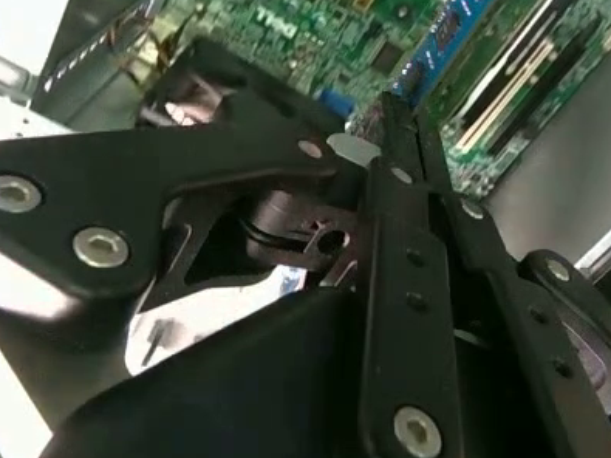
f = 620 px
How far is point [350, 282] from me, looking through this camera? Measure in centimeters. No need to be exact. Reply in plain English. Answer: Close to 10 cm.
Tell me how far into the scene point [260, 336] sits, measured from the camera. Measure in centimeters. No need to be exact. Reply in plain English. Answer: It's about 8 cm away.
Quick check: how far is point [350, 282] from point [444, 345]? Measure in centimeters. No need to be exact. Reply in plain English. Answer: The distance is about 2 cm.
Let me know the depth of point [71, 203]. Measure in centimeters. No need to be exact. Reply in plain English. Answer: Around 8 cm.
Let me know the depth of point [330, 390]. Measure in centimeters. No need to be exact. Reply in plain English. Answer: 8 cm.
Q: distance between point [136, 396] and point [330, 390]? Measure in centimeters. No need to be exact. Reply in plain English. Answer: Estimated: 2 cm.
